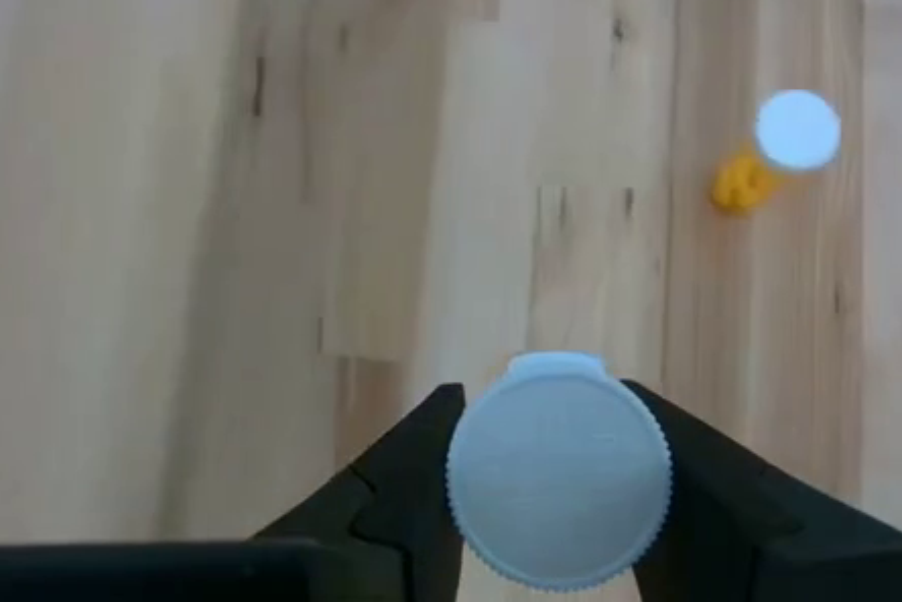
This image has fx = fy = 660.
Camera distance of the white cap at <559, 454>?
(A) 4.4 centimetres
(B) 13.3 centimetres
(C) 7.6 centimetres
(C) 7.6 centimetres
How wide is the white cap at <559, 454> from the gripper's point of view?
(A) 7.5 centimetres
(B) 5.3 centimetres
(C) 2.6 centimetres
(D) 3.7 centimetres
(C) 2.6 centimetres
